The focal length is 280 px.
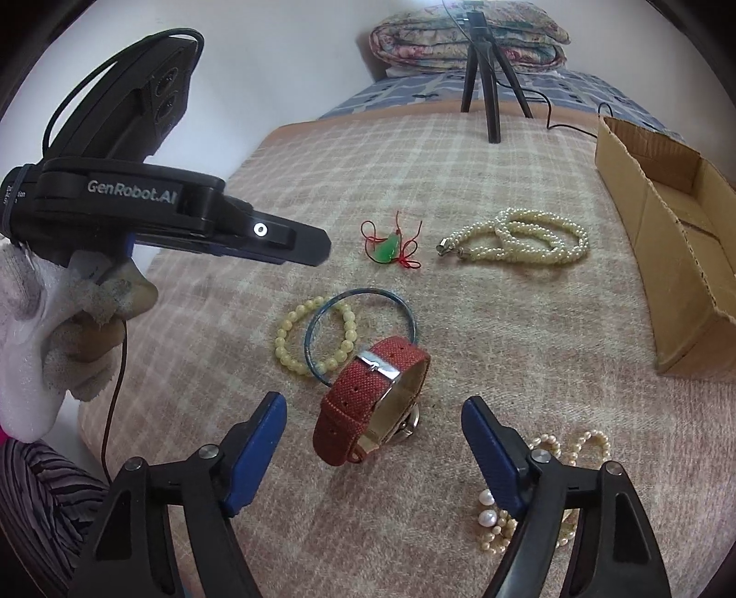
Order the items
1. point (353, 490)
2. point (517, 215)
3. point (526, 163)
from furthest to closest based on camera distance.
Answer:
point (526, 163), point (517, 215), point (353, 490)

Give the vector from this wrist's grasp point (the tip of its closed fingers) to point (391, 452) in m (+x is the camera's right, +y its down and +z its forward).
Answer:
(0.010, 0.031, 0.003)

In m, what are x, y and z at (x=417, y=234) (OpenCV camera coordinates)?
(0.036, -0.065, 0.210)

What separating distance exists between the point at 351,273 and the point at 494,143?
0.828ft

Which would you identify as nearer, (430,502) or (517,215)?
(430,502)

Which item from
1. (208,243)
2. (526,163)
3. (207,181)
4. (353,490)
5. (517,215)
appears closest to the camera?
(207,181)

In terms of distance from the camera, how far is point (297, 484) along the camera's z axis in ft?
0.445

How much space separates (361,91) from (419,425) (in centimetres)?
108.2

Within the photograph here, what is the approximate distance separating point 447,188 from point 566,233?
11.6 cm

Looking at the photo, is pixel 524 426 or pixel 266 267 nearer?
pixel 524 426

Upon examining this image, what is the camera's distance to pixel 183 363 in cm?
21.6

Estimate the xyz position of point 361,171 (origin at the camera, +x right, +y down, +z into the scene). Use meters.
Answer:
(-0.010, -0.175, 0.301)

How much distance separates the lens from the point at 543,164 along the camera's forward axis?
22.4 centimetres

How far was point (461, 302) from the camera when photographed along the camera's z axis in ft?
0.546

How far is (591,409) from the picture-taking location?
0.108 meters

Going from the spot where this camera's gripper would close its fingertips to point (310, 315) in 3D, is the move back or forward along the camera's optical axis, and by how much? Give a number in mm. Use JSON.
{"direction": "forward", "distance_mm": 70}

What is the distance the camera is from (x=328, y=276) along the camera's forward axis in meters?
0.215

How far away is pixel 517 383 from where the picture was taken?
13.1 centimetres

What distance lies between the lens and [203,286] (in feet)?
0.882

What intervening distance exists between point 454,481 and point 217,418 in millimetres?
162

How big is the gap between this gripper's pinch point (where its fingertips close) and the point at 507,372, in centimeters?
7.2

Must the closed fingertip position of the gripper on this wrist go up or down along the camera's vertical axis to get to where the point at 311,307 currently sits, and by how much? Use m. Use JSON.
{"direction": "up", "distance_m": 0.045}

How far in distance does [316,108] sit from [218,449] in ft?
2.855

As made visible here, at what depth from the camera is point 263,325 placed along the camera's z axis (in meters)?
0.209

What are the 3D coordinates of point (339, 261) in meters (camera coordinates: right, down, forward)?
(-0.024, -0.046, 0.220)

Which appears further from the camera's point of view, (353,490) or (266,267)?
(266,267)

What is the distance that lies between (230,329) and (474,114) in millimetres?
456
